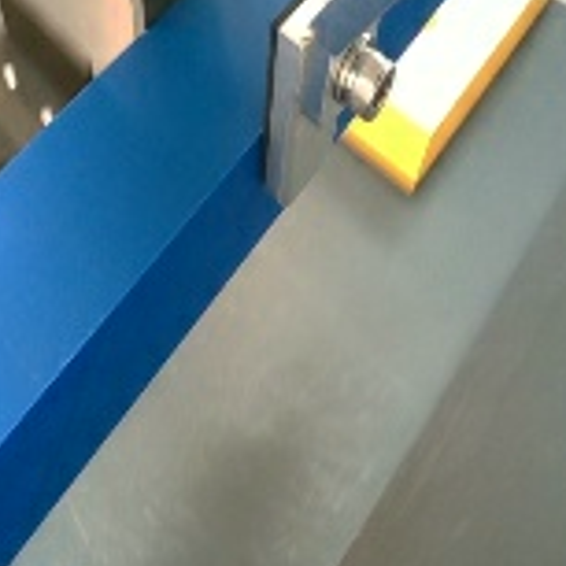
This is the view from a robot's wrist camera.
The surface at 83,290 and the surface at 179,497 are 24.0 cm apart.
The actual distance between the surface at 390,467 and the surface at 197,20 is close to 26.1 cm.
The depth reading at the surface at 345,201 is 41.7 cm.
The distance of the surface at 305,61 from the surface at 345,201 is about 31.6 cm.
